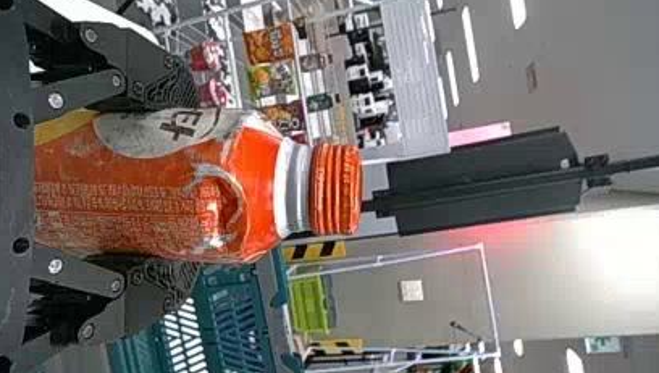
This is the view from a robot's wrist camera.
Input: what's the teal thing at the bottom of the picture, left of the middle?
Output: a plastic basket
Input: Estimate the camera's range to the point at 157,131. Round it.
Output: About 5 in
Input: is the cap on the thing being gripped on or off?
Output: on, screwed shut
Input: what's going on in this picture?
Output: a black gripper is holding an orange bottle in a store-like room with shelves of goods and a teal basket in the background, all seen sideways.
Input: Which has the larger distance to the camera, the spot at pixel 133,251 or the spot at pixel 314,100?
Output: The spot at pixel 314,100
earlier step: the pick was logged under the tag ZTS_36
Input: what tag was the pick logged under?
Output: the pick was logged under ZTS_36.
